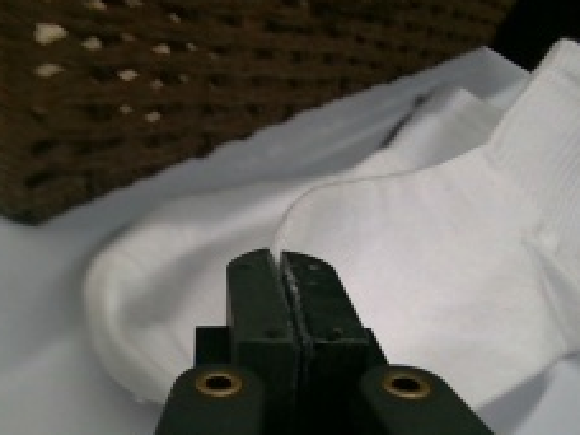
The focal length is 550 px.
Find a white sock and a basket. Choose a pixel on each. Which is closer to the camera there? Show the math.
White sock: at (469, 296), depth ~ 19.6 cm
Basket: at (69, 85), depth ~ 15.0 cm
Comparison: 15.0 < 19.6
Closer to the camera: basket
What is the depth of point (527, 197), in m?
0.23
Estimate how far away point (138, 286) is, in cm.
15.3
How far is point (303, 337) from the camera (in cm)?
8.3
